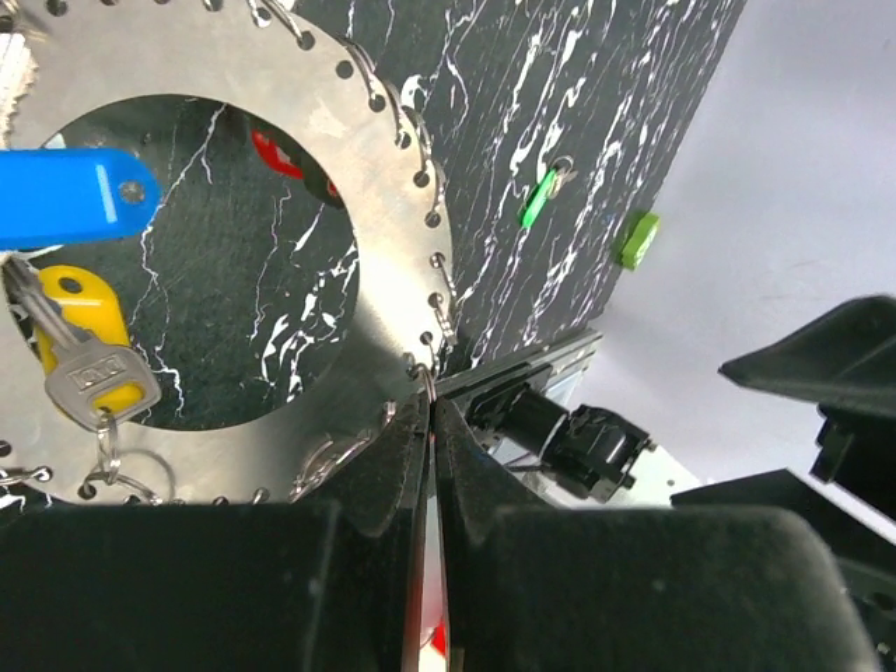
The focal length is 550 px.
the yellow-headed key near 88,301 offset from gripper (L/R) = Left: 88 mm
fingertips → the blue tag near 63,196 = 102 mm
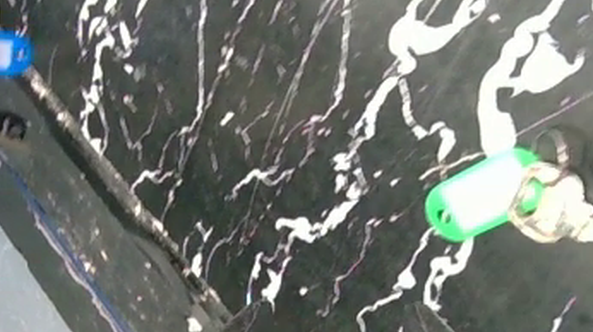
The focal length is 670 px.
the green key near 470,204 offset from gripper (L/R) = Right: 45 mm
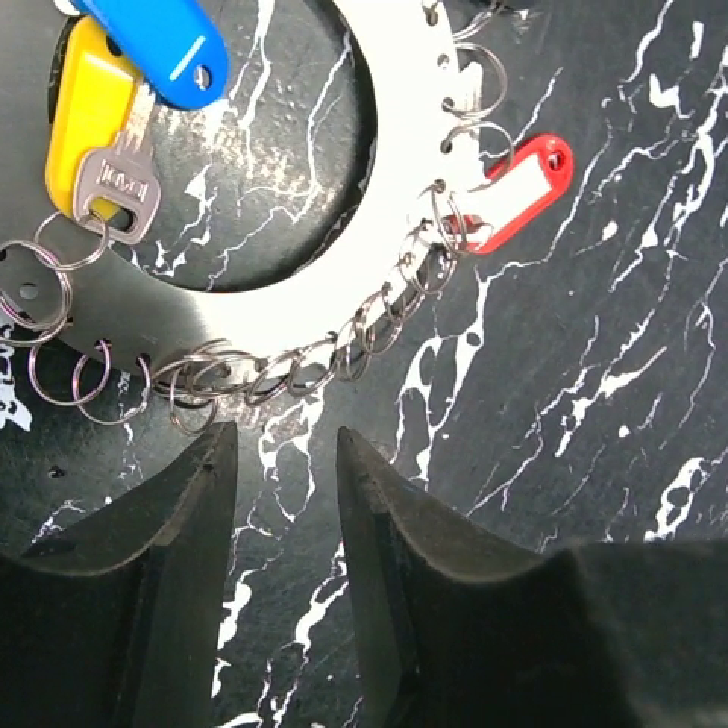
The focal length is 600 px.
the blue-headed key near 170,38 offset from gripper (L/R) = Left: 27 mm
